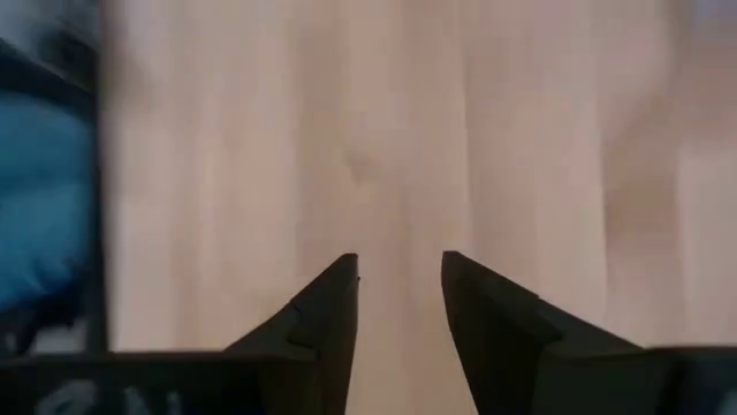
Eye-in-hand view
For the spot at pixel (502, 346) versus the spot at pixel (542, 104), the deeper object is the spot at pixel (542, 104).
